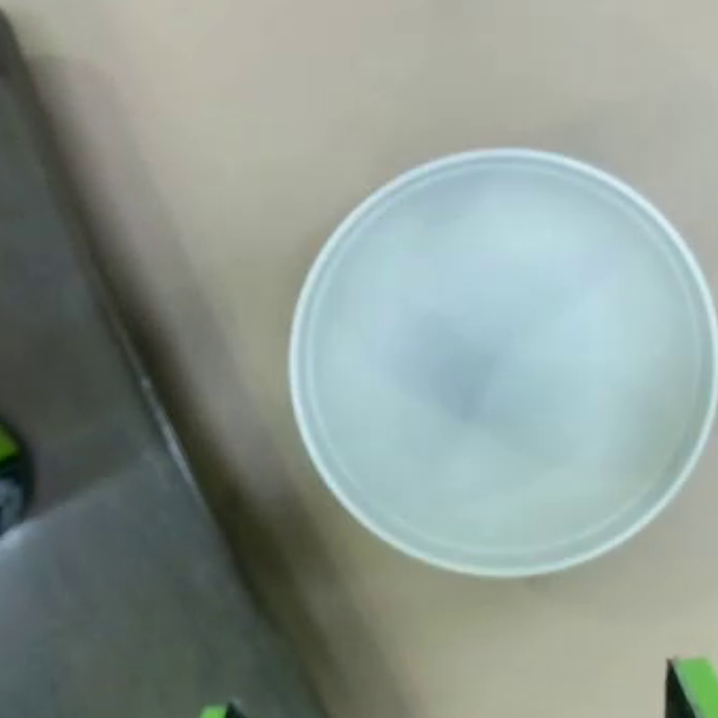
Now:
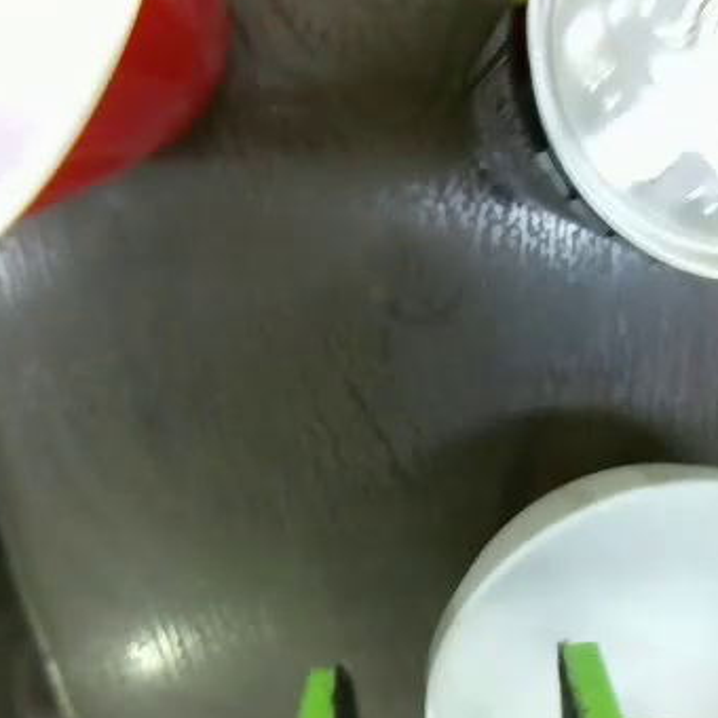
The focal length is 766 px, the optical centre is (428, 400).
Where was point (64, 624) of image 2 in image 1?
out of view
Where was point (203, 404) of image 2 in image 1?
out of view
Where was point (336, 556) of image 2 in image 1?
out of view
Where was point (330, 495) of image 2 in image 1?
out of view
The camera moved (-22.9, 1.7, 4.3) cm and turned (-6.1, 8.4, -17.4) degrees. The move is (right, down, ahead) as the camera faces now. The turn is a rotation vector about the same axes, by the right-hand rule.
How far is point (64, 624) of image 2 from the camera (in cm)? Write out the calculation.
In image 1: out of view, so can't triangulate
Depth by eye: about 21.9 cm
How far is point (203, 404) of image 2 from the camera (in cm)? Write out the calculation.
In image 1: out of view, so can't triangulate
Depth by eye: about 19.9 cm
